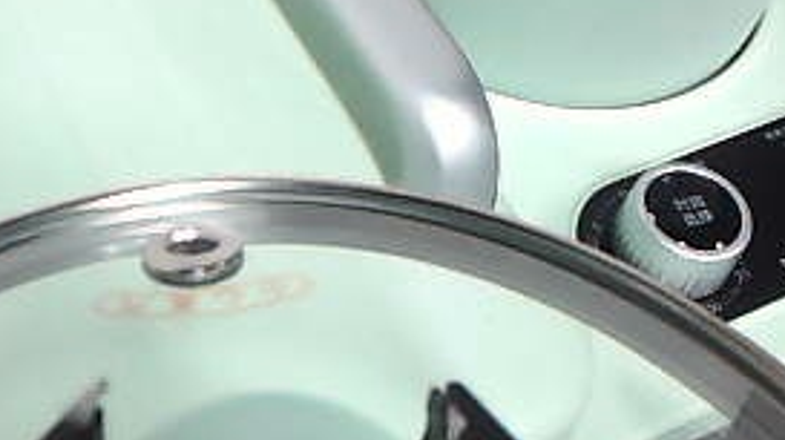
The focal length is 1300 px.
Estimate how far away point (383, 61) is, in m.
0.318
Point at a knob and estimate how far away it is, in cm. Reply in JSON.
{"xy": [685, 222], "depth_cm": 35.4}
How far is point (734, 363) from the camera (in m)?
0.171
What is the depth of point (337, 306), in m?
0.188
